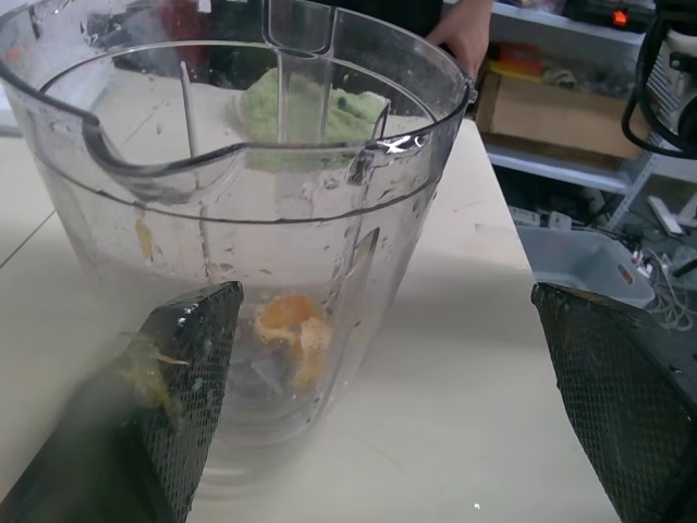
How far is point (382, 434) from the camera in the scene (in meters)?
0.22

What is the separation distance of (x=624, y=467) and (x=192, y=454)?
71mm

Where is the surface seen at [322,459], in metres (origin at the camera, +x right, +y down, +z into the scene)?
(-0.011, 0.095, 0.205)

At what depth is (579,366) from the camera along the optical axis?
0.08 meters

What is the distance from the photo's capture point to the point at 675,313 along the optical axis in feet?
3.90

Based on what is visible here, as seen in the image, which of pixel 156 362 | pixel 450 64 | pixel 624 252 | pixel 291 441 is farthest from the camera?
pixel 624 252

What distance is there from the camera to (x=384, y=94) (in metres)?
0.17

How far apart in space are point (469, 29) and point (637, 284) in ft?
2.50

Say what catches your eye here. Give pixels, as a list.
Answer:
- orange segments [292,341]
- blender jar [405,196]

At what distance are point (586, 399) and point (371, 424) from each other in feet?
0.52

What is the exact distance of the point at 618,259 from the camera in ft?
3.57

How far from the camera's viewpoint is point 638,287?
1.01 metres

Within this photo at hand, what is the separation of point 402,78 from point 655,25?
198mm

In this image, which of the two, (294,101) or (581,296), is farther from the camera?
(294,101)

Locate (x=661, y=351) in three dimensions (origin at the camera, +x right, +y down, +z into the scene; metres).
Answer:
(0.049, 0.014, 0.065)

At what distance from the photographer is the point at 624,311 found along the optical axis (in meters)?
0.07

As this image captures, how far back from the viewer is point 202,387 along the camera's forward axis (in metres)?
0.07

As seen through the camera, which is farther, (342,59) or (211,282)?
(342,59)
